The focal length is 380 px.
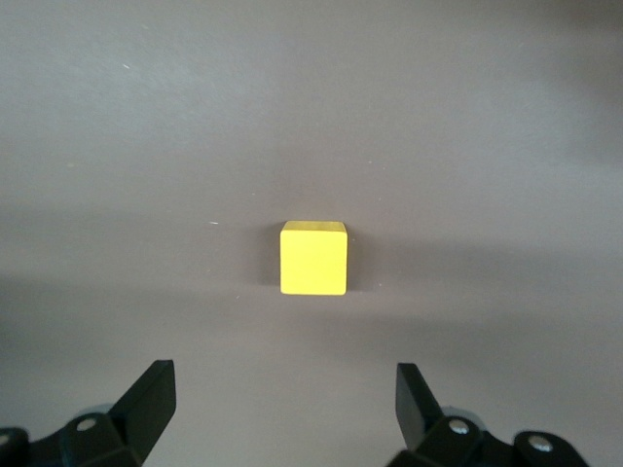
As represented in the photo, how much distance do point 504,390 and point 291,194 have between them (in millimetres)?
270

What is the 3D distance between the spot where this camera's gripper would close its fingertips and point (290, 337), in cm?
18.4

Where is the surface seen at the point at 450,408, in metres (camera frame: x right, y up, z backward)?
(0.129, -0.164, -0.354)

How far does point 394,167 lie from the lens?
0.314 metres

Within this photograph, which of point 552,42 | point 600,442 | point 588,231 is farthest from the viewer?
point 600,442

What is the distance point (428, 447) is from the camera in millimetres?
96

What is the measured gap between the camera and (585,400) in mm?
350

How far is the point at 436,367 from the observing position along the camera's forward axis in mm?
347

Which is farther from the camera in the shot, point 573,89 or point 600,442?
point 600,442

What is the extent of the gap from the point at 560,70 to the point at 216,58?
0.900 feet

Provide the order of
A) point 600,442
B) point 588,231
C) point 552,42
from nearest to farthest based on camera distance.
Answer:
point 552,42 < point 588,231 < point 600,442

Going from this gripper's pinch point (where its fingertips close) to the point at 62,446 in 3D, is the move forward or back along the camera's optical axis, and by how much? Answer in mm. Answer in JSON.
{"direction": "back", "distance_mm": 65}

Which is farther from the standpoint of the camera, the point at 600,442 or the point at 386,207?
the point at 600,442

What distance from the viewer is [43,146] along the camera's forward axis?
315 millimetres

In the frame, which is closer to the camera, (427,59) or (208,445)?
(427,59)

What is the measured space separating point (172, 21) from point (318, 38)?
0.116 metres

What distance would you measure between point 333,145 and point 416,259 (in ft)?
0.397

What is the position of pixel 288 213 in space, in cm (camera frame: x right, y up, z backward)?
(-2.2, 1.8, -32.3)

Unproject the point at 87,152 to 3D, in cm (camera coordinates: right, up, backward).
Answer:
(-19.2, 7.0, -31.6)

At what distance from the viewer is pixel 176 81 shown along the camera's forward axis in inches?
11.95

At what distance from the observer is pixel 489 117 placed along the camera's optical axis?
0.305 m

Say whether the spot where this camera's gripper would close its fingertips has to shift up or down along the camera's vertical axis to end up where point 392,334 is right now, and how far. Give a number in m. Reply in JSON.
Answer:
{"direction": "down", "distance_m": 0.030}

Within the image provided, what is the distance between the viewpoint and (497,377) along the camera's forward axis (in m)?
0.348

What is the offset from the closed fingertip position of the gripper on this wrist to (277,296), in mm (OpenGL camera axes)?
(-21, 5, -173)

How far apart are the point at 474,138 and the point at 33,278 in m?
0.405

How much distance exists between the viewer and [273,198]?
32.1 centimetres

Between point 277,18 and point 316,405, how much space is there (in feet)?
1.113
